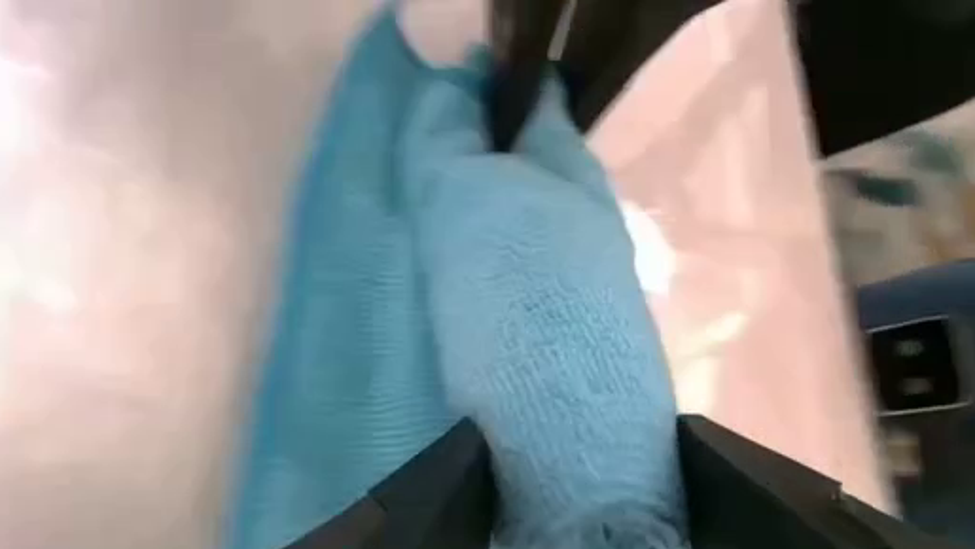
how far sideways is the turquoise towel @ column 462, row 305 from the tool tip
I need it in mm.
Left 23 mm
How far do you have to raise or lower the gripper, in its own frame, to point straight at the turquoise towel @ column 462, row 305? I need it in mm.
Up 23 mm
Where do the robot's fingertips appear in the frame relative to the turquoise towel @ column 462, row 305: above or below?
Below
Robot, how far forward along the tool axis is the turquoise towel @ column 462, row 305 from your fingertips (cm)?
About 1.5 cm
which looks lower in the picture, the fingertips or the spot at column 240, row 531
The spot at column 240, row 531
